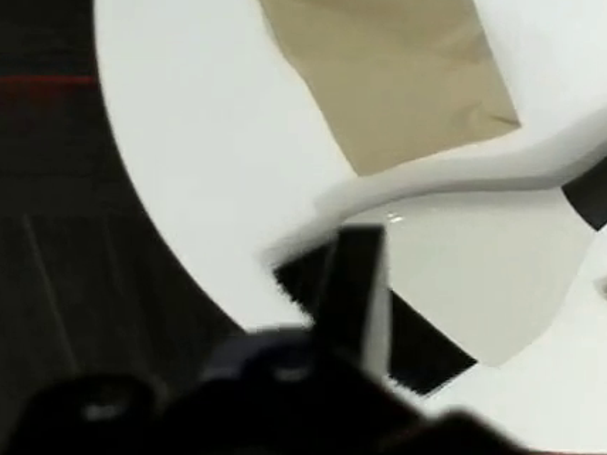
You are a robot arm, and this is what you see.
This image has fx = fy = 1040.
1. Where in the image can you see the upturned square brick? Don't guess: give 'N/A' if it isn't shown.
N/A
